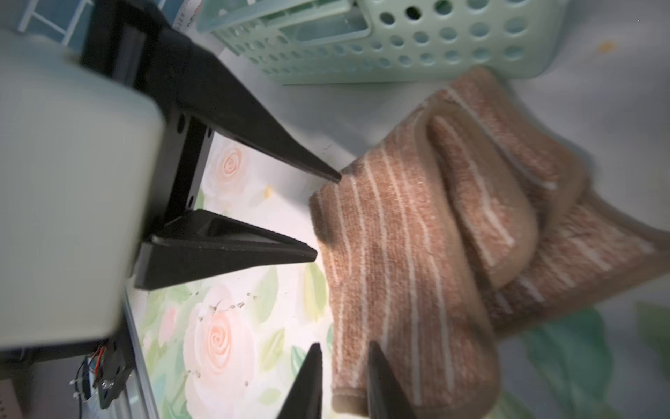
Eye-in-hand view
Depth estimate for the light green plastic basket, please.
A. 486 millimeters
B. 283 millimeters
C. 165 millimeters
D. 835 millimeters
C
